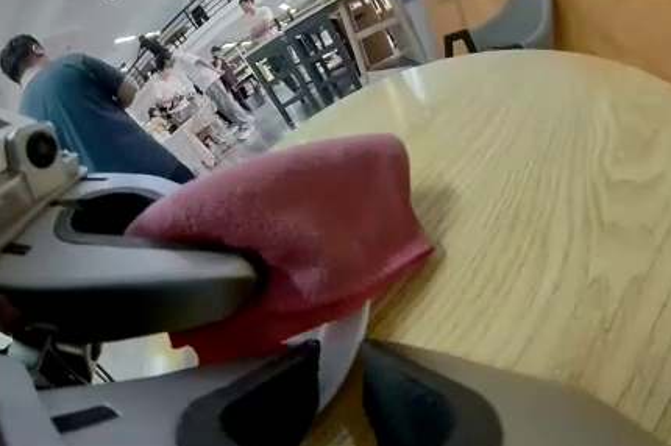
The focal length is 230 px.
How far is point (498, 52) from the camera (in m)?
0.245
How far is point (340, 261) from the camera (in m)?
0.102
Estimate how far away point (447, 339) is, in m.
0.097
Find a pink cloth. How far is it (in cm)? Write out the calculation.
Position in the image: (325, 211)
Edges: (252, 158), (321, 323)
Apparent size = √((321 - 252)² + (323 - 158)²) = 179 px
Physical size ≈ 7.7 cm
Distance = focal length · physical size / apparent size = 230 · 7.7 / 179 = 9.9 cm
